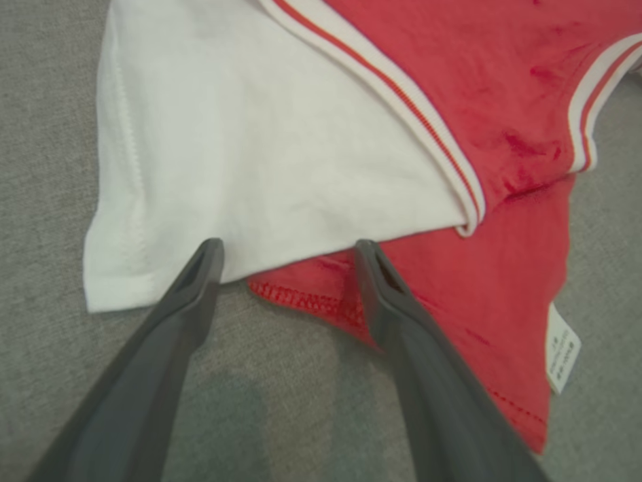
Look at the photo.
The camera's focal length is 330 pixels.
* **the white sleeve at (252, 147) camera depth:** 4.8in
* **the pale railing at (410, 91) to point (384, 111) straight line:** not visible
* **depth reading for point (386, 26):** 6.2in
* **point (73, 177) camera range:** 4.0in
